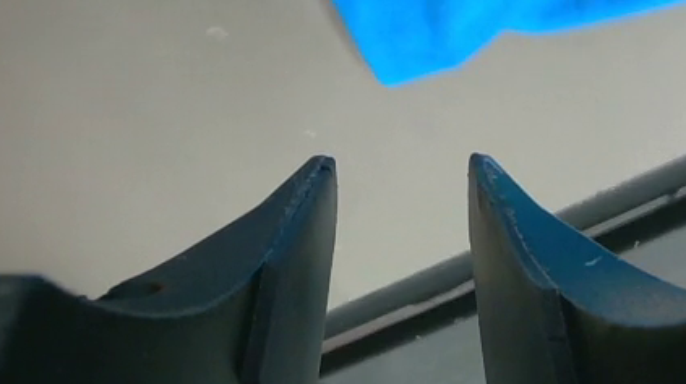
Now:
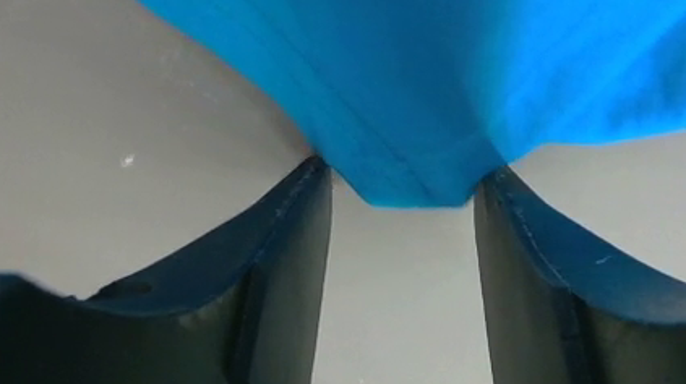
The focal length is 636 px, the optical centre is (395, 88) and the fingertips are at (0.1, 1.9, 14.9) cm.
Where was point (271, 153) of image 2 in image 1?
[320, 34]
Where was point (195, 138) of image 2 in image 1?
[269, 19]
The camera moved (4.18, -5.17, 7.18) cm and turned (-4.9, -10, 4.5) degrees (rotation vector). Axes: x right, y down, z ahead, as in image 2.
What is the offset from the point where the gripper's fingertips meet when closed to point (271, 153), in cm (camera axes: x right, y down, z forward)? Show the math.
Match in image 1: (320, 34)
Lens distortion: small
With the camera's turn undone = (320, 34) rotated by (4.9, 10, -4.5) degrees = (425, -19)
Shift in y = -19 − 153 = -172 px
Pixels from centre = -19 − 88 = -107 px
Depth = (focal length × move down − pixels from centre × move ahead) ÷ shift = (636 × (-5.17) − (-107) × 7.18) ÷ (-172) = (-3288.12 − (-768.26)) ÷ (-172) = -2519.86 ÷ (-172) = 14.7 cm
Right of the camera = (x − centre x) × depth ÷ focal length = (271 − 395) × 14.7 ÷ 636 = -2.9 cm
Down from the camera = (y − centre y) × depth ÷ focal length = (153 − 88) × 14.7 ÷ 636 = 1.5 cm
Offset = (right, down, depth) − fingertips = (-2.9, 1.5, 14.7) − (0.1, 1.9, 14.9) = (-3.0, -0.4, -0.2) cm
Between the fingers? maybe
